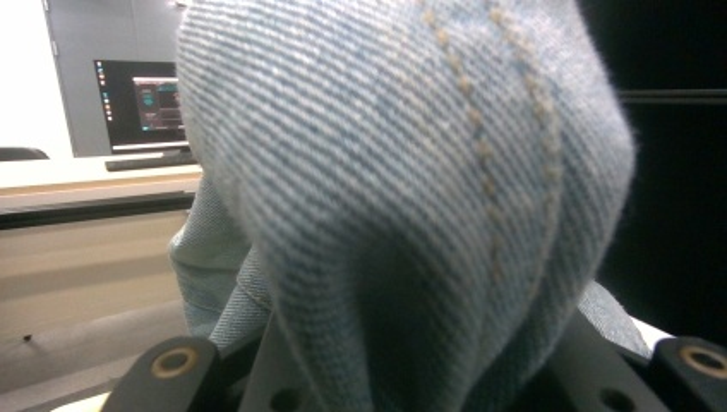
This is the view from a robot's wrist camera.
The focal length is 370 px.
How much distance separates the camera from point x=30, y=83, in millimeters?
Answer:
3024
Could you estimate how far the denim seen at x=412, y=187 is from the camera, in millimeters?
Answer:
51
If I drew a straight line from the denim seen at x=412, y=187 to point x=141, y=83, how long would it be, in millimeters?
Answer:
1588
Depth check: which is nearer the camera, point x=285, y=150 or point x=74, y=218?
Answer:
point x=285, y=150
